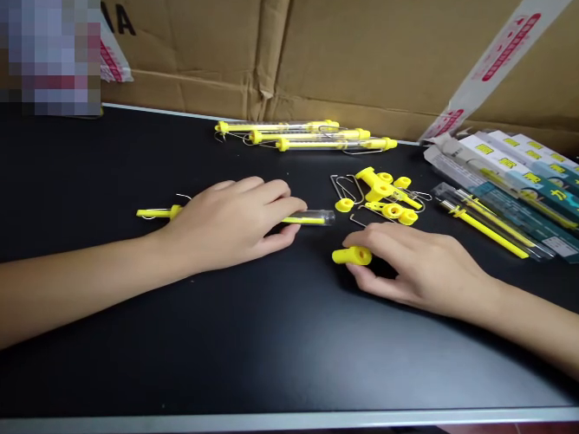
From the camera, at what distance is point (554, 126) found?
0.40 m

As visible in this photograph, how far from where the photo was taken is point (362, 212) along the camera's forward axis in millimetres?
313

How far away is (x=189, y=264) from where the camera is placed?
216 mm

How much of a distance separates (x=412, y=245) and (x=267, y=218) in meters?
0.11

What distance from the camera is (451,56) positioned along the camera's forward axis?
29.6 centimetres

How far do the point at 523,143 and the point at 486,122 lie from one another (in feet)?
0.21

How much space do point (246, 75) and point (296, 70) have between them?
0.06 m

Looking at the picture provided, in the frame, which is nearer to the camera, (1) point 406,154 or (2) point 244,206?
(2) point 244,206

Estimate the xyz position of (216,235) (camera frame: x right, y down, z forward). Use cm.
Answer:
(-5.5, 1.8, 21.5)

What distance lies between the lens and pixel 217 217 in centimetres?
21.5

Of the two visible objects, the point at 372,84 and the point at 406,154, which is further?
the point at 406,154

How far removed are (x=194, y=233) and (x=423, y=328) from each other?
0.712 ft

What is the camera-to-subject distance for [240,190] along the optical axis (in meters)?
0.23

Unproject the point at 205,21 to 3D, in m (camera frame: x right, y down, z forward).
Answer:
(-0.083, -0.256, 0.255)

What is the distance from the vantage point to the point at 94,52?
0.30m

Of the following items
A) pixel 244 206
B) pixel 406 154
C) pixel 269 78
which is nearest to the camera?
pixel 244 206

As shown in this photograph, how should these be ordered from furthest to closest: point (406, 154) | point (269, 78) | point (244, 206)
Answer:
point (406, 154) > point (269, 78) > point (244, 206)

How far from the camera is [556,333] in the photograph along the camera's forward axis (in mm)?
217

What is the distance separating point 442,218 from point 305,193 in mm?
166

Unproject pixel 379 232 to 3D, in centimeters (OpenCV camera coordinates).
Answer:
(7.0, 1.5, 22.5)

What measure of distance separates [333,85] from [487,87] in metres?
0.19

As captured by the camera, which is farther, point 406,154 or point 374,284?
point 406,154

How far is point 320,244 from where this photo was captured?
0.881 feet
